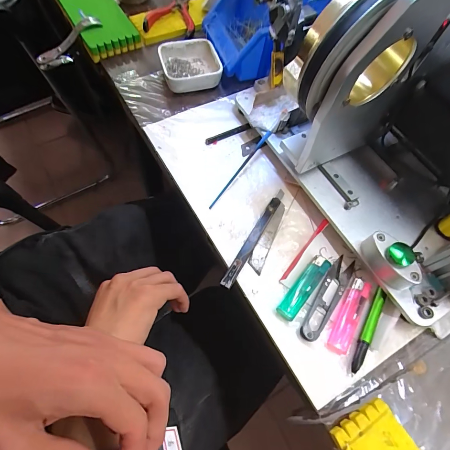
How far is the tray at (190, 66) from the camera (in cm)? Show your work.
Edges: (161, 65), (222, 65)
Actual size ≈ 9.0 cm
Size in pixels = 222 − 161 = 61 px
Focal length ≈ 300 px
Depth = focal length × actual size ÷ size in pixels = 300 × 9.0 ÷ 61 = 44.3 cm
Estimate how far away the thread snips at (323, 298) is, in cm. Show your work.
Edges: (353, 260), (307, 341)
Actual size ≈ 9.5 cm
Size in pixels = √((353 − 307)² + (341 − 260)²) = 93 px
Depth = focal length × actual size ÷ size in pixels = 300 × 9.5 ÷ 93 = 30.6 cm
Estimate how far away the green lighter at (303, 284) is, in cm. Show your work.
Edges: (324, 257), (281, 317)
Actual size ≈ 7.6 cm
Size in pixels = √((324 − 281)² + (317 − 257)²) = 74 px
Depth = focal length × actual size ÷ size in pixels = 300 × 7.6 ÷ 74 = 30.8 cm
